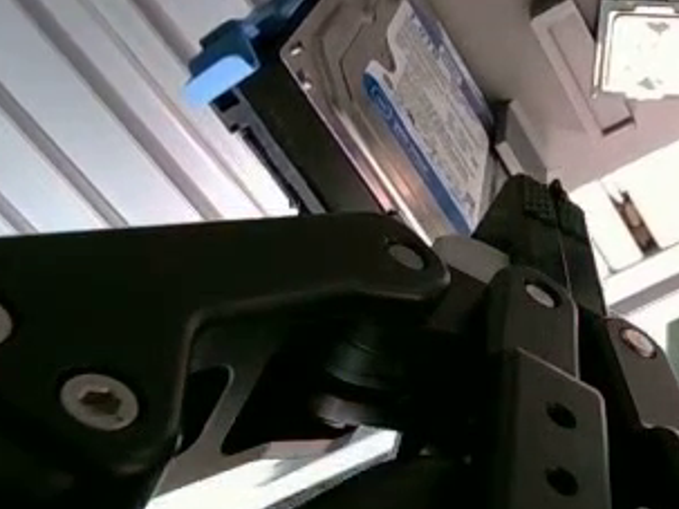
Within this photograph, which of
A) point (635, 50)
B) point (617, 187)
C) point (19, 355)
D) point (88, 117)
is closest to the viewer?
point (19, 355)

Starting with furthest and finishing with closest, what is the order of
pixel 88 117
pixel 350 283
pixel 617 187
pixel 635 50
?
pixel 88 117 → pixel 617 187 → pixel 635 50 → pixel 350 283

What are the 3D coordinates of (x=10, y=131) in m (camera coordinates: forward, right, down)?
(0.409, -0.139, -0.052)

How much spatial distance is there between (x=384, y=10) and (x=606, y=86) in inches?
3.93

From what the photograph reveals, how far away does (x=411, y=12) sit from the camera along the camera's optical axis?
30.8cm

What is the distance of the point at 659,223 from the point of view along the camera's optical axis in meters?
0.37

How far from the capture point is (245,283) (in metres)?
0.10

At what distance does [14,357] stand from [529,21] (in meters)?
0.29

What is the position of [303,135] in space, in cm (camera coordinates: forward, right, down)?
(21.2, -0.8, -2.7)

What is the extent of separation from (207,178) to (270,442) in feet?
0.97

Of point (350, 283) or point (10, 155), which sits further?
point (10, 155)

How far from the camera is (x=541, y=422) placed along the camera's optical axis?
8.9 cm

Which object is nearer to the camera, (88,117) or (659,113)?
(659,113)

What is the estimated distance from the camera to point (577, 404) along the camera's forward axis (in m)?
0.10

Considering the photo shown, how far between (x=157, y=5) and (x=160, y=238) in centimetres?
29.1

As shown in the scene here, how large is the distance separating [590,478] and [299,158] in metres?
0.14

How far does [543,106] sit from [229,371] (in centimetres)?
27.4

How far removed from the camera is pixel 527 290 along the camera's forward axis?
121 millimetres

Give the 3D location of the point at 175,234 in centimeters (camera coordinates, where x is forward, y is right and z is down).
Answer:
(10.0, -1.7, -0.2)

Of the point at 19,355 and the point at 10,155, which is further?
the point at 10,155

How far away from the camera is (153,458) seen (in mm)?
75

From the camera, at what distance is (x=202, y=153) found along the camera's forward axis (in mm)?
397

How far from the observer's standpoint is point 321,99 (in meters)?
0.21
